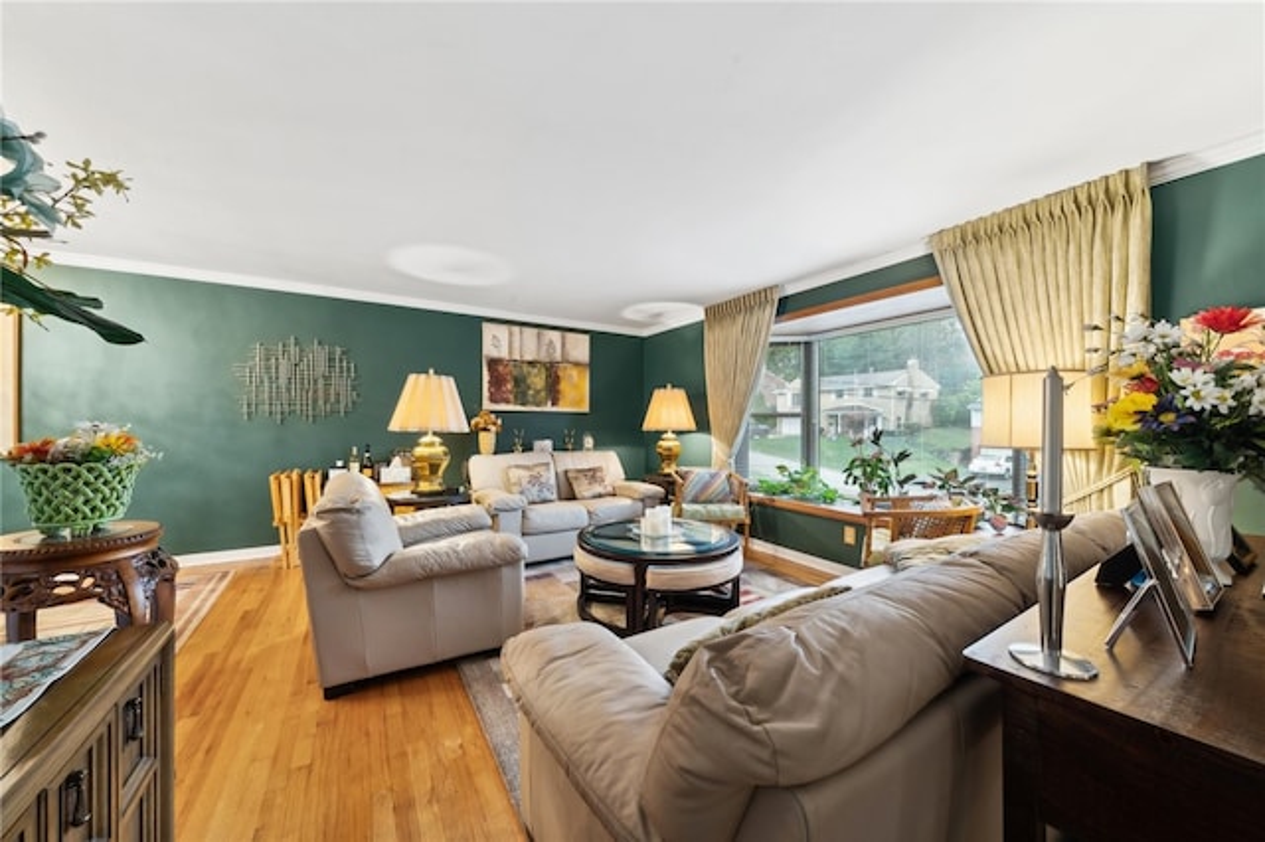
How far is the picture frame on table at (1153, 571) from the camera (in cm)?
72.7
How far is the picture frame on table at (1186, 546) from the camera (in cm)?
93.8
